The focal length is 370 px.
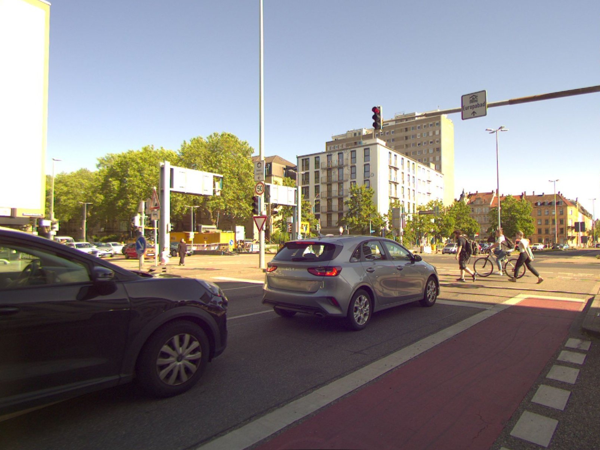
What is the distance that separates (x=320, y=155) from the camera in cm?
7260

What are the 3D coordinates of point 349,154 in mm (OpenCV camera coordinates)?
(9275, -12571, 68309)

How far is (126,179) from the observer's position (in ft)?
251

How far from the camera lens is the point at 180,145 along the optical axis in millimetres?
66363

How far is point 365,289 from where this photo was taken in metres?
5.99

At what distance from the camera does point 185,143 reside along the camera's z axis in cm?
7037

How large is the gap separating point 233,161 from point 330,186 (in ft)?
61.4

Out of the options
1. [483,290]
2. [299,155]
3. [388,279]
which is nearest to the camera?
[388,279]

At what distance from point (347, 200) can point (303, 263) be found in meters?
57.3

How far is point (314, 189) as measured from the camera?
240ft

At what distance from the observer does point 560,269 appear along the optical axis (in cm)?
1542

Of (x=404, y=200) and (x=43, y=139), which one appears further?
(x=404, y=200)

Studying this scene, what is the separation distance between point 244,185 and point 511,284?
6101 cm

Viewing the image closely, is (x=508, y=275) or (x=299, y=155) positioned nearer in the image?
(x=508, y=275)

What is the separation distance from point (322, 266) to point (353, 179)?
63.4 meters

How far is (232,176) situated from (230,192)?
8.88 ft

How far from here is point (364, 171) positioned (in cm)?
7061

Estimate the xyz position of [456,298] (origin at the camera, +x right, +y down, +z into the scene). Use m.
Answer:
(3.60, 1.63, 8.27)

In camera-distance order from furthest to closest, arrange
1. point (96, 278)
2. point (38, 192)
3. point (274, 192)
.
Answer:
point (274, 192) → point (38, 192) → point (96, 278)

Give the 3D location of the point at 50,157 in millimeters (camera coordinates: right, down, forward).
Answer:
(-21525, -5622, 33723)

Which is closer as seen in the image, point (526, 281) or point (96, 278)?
point (96, 278)

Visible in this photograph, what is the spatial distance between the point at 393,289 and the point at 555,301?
4.13 metres

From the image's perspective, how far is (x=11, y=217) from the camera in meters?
26.3
